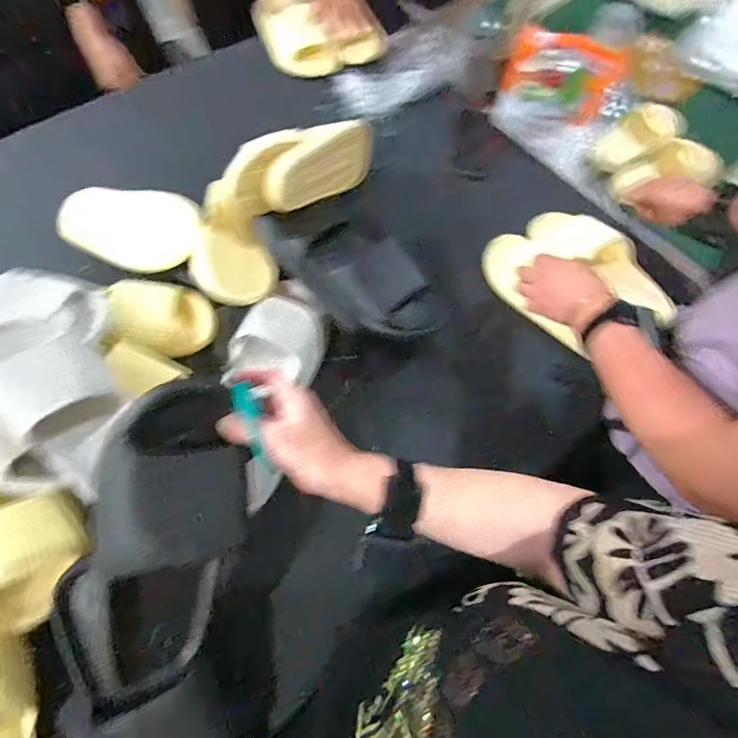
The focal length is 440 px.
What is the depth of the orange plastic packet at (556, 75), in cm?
79.0
